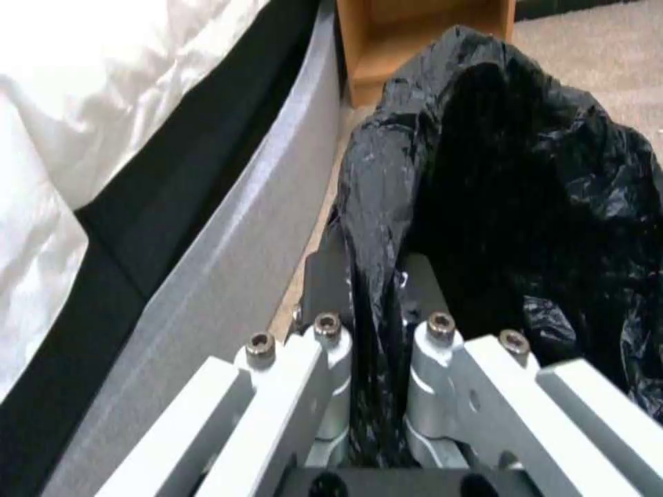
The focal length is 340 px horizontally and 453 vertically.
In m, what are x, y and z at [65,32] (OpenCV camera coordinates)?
(-0.203, -0.124, 0.255)

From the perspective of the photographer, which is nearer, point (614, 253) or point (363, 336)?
point (363, 336)

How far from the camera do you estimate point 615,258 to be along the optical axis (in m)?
0.205

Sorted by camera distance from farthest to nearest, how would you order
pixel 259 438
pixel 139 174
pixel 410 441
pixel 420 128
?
pixel 139 174 → pixel 420 128 → pixel 410 441 → pixel 259 438

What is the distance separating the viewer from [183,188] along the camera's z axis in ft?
1.483

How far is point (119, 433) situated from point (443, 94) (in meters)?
0.418

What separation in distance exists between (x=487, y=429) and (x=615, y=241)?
0.632ft

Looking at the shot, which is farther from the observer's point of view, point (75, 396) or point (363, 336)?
point (75, 396)

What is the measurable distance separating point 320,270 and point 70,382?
34.7 cm

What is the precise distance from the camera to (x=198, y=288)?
1.461 ft

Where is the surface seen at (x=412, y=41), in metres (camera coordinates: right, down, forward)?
(0.234, -0.443, 0.961)

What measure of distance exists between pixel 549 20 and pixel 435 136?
3.713 ft

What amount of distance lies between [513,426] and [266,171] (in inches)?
20.53

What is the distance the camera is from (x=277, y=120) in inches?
24.47

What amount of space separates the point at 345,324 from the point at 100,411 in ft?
1.239

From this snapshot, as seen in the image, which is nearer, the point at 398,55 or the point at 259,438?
the point at 259,438

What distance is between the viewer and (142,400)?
1.285ft

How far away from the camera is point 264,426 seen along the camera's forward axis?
0.215 ft

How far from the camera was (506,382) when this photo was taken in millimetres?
70

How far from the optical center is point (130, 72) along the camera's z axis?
31.9 cm

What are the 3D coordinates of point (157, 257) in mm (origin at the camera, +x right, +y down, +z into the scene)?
(-219, 9, 425)

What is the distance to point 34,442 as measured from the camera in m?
0.299

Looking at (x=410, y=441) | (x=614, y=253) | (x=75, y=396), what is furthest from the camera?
(x=75, y=396)
